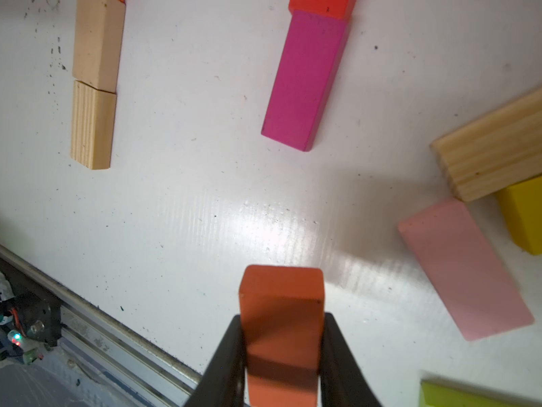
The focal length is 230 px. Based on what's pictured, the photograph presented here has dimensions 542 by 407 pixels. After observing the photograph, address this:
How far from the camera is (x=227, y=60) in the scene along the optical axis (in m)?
0.145

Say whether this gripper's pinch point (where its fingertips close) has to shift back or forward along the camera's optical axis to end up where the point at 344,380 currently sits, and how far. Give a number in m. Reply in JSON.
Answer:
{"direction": "back", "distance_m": 0.032}

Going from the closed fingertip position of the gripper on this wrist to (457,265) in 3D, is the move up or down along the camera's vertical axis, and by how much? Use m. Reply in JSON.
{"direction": "up", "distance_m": 0.022}

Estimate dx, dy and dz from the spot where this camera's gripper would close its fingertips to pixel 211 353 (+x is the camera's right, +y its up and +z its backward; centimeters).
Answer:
(-5.3, -6.8, -9.8)

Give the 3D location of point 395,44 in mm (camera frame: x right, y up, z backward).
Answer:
(63, 76, -113)

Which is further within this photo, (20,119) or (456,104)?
(20,119)

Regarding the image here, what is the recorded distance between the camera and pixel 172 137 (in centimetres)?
17.1

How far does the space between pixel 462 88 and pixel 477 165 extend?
0.037 meters

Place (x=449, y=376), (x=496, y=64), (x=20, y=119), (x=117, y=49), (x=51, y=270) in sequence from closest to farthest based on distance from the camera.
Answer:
(x=496, y=64), (x=449, y=376), (x=117, y=49), (x=20, y=119), (x=51, y=270)

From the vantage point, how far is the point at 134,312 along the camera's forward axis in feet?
0.718

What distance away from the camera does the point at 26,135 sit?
231 millimetres

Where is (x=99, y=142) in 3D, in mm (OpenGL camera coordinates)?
(-139, 46, -187)

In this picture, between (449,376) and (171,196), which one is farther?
(171,196)

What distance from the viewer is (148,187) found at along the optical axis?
0.613 ft

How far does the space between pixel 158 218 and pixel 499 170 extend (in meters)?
0.214

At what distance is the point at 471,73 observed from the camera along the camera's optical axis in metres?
0.104

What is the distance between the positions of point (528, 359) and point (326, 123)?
0.508ft

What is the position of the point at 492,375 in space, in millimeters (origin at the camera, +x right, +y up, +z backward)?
(120, -87, -120)

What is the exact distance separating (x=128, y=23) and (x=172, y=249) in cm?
16.2

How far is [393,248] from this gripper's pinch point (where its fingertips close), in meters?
0.078

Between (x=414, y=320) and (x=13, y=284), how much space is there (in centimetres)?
40.2

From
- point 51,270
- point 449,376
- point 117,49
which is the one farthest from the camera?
point 51,270

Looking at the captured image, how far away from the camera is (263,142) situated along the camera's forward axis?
0.146 metres

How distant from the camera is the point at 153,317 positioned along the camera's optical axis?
0.692ft

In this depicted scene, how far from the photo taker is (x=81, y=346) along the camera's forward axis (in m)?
0.262

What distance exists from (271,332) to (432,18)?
0.154 m

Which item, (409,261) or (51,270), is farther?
(51,270)
